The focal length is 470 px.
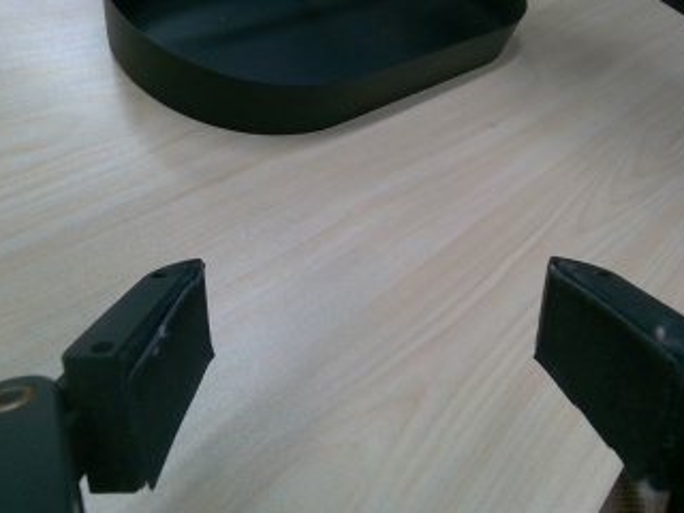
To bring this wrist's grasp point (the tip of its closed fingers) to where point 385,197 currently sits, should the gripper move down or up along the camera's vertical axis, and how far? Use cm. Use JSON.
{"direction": "up", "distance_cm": 3.6}

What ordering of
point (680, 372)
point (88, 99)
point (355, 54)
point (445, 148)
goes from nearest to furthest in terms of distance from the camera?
point (680, 372), point (88, 99), point (445, 148), point (355, 54)

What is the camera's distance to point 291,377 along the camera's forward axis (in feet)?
0.527

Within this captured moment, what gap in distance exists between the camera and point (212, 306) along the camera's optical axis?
16.7cm

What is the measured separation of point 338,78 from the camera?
265 millimetres

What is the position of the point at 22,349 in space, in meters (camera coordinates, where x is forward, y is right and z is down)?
(0.141, -0.100, 0.029)

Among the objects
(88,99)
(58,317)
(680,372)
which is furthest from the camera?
(88,99)

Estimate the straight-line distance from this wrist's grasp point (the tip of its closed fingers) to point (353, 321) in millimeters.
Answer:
68

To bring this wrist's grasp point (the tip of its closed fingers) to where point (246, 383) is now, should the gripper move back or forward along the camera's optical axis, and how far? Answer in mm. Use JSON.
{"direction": "forward", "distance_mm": 42}

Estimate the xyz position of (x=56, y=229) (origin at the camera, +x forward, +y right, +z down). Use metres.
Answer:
(0.166, -0.105, -0.010)

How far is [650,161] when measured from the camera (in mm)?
309

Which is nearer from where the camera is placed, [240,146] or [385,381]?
[385,381]

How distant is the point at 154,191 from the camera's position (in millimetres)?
188

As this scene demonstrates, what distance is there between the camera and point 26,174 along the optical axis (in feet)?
0.576

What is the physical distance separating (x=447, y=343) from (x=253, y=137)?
12.9 cm

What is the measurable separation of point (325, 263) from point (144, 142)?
0.096 metres

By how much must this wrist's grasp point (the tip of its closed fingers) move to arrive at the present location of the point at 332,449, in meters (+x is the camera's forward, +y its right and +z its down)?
(0.037, -0.010, 0.056)

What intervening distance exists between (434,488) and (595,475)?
2.57 inches

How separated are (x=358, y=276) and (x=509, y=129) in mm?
158

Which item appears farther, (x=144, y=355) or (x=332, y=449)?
(x=332, y=449)

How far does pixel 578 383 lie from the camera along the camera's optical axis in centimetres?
8.8

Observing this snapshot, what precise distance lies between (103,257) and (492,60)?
0.928ft

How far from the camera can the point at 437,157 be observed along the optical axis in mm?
250

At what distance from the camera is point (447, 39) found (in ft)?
1.061

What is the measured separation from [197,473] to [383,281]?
10.0 cm

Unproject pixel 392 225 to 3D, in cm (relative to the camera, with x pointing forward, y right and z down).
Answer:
(21.3, 2.3, -1.4)
